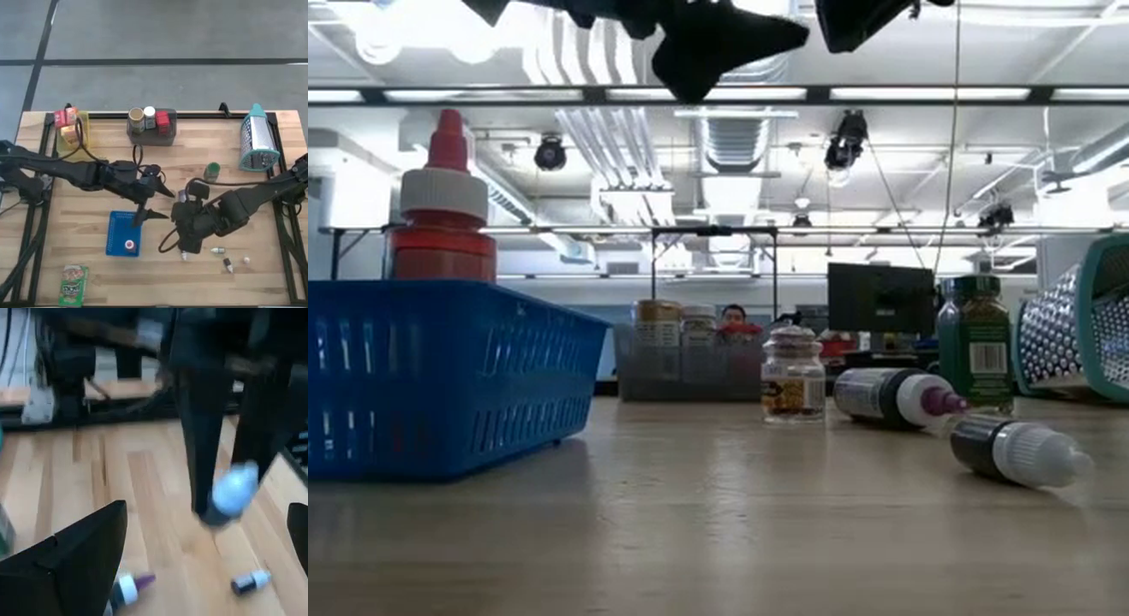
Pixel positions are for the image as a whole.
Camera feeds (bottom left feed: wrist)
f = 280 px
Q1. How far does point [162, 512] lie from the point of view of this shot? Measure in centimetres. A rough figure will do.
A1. ~39 cm.

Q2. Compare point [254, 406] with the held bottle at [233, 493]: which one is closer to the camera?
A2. The held bottle at [233, 493].

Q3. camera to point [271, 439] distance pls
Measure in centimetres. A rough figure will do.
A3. ~13 cm.

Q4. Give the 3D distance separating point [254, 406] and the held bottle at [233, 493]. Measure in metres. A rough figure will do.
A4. ~0.05 m.

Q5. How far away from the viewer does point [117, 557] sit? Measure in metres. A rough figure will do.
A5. ~0.10 m.

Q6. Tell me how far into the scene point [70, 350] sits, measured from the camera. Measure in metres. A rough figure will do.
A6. ~0.43 m.

